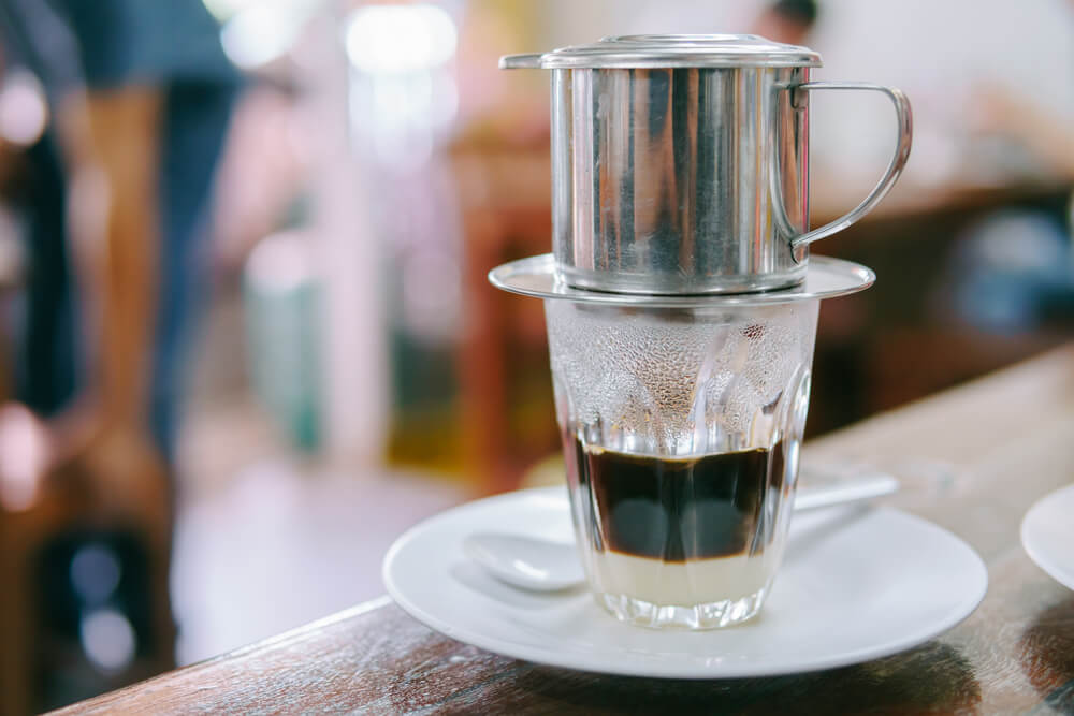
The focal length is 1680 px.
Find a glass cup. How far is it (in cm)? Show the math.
Position in the image: (680, 451)
Opposite edges: (680, 309), (680, 625)
Size in pixels = 625 - 309 = 316 px
Physical size ≈ 7.7 cm
Distance = focal length * physical size / size in pixels = 1680 * 7.7 / 316 = 40.9 cm
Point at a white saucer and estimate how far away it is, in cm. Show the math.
Position in the image: (792, 633)
Opposite edges: (388, 590), (981, 599)
Size in pixels = sqrt((981 - 388)^2 + (599 - 590)^2) = 593 px
Physical size ≈ 14.6 cm
Distance = focal length * physical size / size in pixels = 1680 * 14.6 / 593 = 41.4 cm
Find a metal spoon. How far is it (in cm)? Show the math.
Position in the image: (563, 556)
Opposite edges: (482, 566), (898, 482)
Size in pixels = sqrt((898 - 482)^2 + (566 - 482)^2) = 424 px
Physical size ≈ 11.0 cm
Distance = focal length * physical size / size in pixels = 1680 * 11.0 / 424 = 43.6 cm
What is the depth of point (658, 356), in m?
0.399
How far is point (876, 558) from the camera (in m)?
0.437
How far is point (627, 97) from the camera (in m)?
0.384
